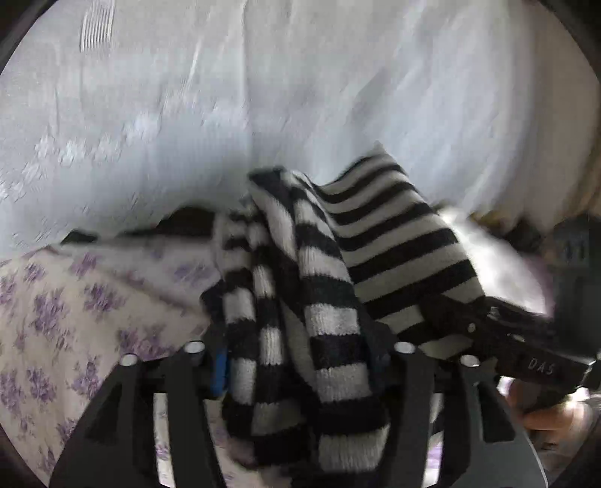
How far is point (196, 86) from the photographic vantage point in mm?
217

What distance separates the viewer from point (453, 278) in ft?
0.39

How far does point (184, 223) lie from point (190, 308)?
0.14 metres

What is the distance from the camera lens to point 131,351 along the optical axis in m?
0.17

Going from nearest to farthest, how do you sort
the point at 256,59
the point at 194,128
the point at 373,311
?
the point at 373,311, the point at 256,59, the point at 194,128

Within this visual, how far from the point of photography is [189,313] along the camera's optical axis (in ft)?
0.76

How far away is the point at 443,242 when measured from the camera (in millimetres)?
132

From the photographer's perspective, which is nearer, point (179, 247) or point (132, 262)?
point (132, 262)

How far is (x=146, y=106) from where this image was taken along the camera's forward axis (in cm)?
20.7

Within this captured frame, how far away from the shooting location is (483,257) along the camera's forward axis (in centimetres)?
22.8

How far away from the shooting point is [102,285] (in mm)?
202

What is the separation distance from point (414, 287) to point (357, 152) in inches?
9.81

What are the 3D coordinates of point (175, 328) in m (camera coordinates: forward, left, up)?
(0.212, 0.132, -0.088)

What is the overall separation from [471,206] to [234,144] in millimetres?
469

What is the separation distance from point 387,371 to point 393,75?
0.35m

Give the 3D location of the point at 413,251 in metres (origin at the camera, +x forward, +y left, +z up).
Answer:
(0.141, -0.076, -0.003)

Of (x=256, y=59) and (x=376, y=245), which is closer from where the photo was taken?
(x=376, y=245)

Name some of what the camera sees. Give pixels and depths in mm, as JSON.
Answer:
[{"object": "black-and-white striped knit garment", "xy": [394, 233], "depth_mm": 153}]
